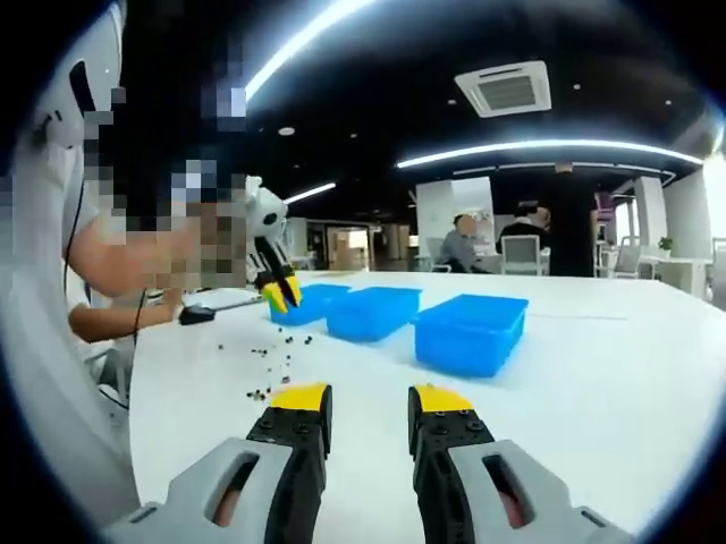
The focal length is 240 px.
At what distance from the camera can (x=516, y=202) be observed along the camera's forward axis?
12.893ft

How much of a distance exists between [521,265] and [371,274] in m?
1.94

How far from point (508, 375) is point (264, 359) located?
30.5 centimetres

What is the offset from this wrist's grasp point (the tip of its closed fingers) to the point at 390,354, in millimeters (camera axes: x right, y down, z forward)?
(17, 53, 179)

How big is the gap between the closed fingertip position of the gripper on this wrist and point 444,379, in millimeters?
136

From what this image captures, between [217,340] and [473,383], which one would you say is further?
[217,340]

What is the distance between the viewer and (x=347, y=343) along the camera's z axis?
1.144 ft

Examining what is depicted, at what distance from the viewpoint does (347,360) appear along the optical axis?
0.955ft

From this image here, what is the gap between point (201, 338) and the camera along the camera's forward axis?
35.2cm

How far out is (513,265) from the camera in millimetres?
2295

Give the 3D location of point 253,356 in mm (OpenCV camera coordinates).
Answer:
(-165, 118, 298)

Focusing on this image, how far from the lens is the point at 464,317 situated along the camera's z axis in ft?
1.21

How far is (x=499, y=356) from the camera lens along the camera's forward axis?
211mm

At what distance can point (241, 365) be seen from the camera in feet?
0.88

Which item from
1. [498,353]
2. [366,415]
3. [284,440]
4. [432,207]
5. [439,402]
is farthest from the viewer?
[432,207]

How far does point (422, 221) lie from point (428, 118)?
2.23 meters

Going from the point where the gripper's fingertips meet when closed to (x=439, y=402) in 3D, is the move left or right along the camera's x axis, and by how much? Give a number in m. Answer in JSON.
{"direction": "right", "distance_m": 0.018}

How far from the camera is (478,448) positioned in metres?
0.05

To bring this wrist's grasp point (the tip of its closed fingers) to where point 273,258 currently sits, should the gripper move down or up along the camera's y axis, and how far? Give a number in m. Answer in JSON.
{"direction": "up", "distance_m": 0.078}

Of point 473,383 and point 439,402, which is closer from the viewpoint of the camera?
point 439,402

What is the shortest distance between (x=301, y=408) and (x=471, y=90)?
265.1 centimetres

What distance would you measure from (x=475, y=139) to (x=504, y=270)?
206.1 cm

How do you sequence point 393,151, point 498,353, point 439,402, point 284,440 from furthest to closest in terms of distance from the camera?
point 393,151 > point 498,353 > point 439,402 > point 284,440

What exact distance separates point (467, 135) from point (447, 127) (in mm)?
393

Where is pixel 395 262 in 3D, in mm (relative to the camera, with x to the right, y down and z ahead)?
(498, -212, 4560)

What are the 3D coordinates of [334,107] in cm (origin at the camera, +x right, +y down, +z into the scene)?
(-41.6, -196.8, 230.9)

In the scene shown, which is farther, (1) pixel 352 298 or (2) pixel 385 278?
(2) pixel 385 278
